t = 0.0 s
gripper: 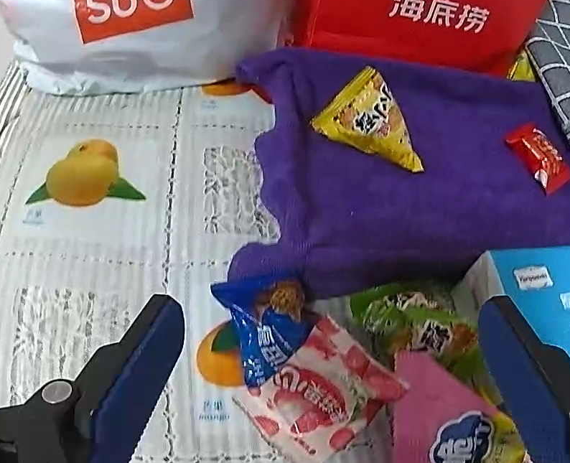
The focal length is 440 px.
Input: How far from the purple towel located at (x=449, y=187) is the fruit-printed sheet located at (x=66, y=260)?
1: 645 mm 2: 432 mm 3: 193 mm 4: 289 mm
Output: 4
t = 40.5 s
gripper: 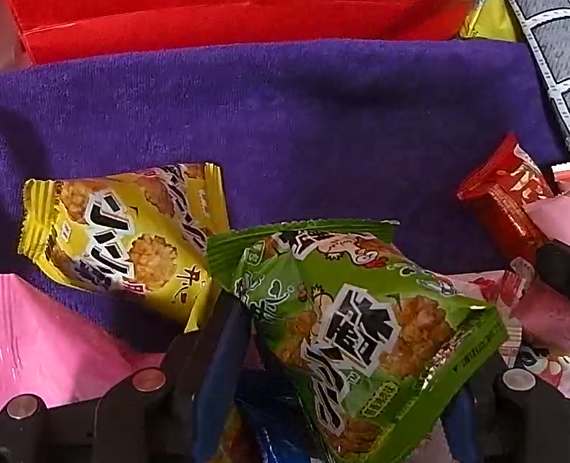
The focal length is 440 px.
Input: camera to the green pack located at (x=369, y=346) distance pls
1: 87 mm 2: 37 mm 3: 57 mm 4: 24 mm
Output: 1
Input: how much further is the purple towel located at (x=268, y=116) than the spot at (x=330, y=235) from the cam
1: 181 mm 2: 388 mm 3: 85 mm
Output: 3
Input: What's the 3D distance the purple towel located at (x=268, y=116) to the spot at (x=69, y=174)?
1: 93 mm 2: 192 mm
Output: 1
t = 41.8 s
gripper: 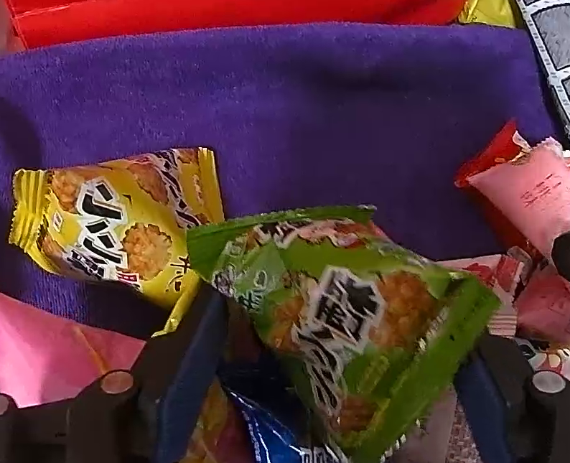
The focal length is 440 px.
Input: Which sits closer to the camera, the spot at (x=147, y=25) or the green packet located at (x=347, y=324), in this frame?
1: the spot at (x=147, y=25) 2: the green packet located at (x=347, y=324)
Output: 2
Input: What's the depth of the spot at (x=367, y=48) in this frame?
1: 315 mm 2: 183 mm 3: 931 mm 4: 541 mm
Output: 2
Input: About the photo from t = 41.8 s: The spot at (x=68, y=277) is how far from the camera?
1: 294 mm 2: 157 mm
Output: 2
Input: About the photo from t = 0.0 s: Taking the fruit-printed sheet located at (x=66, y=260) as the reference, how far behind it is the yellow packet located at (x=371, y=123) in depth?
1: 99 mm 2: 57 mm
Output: 2
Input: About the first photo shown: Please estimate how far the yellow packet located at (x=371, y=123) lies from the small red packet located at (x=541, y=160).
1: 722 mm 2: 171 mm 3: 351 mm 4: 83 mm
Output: 2
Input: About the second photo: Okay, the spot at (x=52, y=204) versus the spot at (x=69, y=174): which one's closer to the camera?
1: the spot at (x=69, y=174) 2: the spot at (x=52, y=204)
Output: 2
